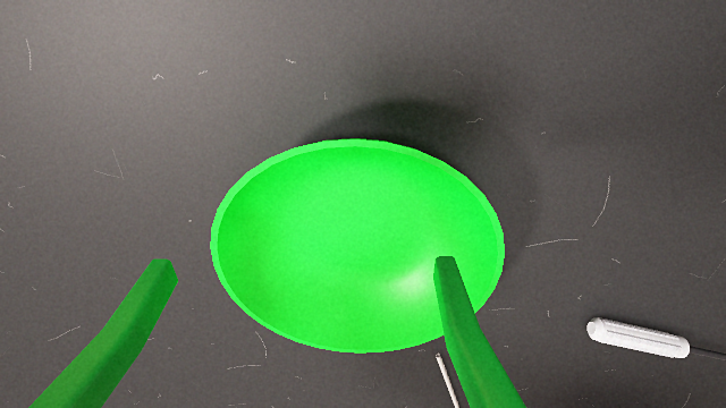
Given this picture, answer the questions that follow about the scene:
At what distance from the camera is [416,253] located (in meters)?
0.224

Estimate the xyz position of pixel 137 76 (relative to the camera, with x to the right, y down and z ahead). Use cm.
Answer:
(-9.6, -5.5, 17.3)

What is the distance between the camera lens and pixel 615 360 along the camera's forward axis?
285 mm

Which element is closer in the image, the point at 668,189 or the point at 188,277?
the point at 668,189

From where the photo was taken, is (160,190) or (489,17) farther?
(160,190)

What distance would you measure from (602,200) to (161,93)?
0.709 feet

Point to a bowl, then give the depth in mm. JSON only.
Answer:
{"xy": [353, 244], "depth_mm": 221}

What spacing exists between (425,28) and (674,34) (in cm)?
9.6

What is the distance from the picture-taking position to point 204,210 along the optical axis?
0.215 metres

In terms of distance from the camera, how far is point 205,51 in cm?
16.6

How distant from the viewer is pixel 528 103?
0.175 meters

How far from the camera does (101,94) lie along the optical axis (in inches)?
7.01

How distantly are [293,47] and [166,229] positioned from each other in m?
0.127

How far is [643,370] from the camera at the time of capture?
0.291 m

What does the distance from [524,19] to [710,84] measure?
86mm

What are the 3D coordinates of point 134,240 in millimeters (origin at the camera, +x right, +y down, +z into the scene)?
(-130, 21, 230)

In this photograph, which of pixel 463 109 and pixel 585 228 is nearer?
pixel 463 109

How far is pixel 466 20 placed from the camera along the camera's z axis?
156 millimetres

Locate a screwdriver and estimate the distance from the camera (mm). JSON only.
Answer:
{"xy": [644, 339], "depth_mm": 250}
